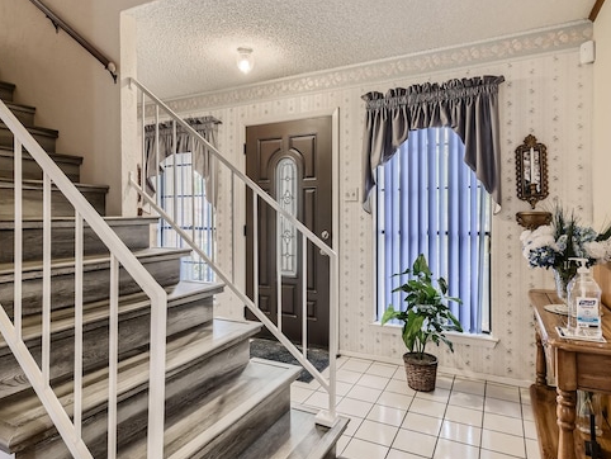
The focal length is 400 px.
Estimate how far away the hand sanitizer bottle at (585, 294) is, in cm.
168.1
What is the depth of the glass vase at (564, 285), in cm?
205.5
